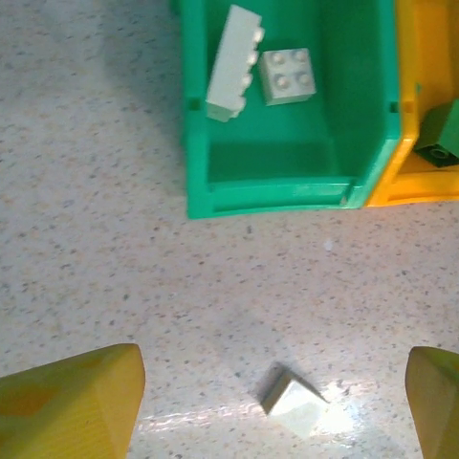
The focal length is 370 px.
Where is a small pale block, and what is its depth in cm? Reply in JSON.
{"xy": [293, 404], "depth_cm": 26.5}
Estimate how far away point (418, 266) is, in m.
0.312
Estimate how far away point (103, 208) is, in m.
0.242
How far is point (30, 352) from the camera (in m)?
0.230
